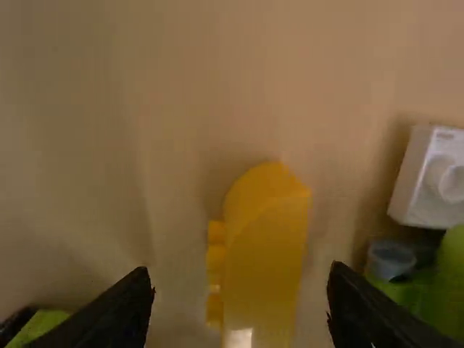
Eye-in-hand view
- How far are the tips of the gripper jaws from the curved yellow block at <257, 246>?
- 3.1 centimetres
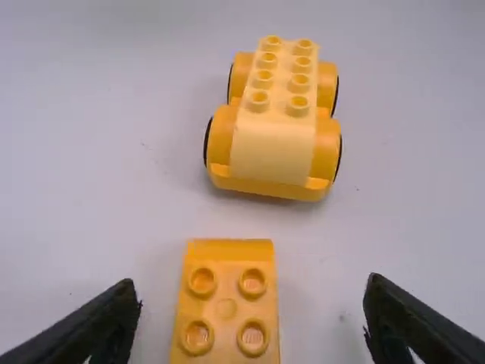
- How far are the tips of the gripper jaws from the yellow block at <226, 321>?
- 1.2 centimetres
